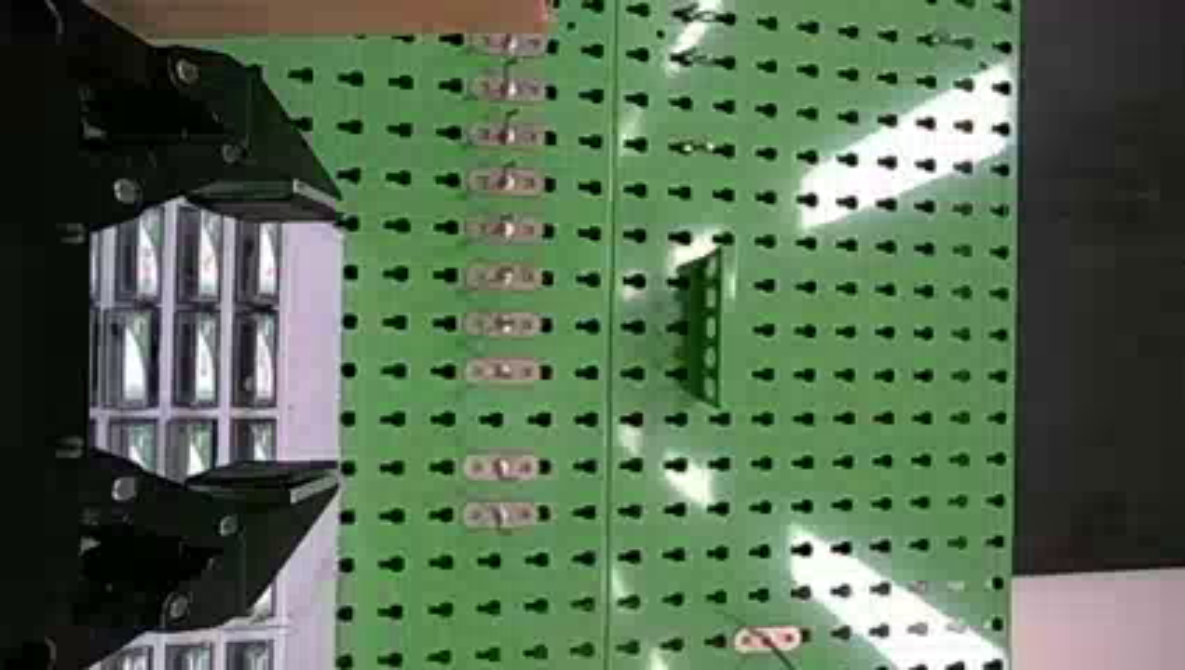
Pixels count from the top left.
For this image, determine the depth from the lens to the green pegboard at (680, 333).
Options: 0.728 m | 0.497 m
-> 0.728 m
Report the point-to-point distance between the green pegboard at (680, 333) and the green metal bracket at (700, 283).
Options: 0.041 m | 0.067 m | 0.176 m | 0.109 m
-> 0.067 m
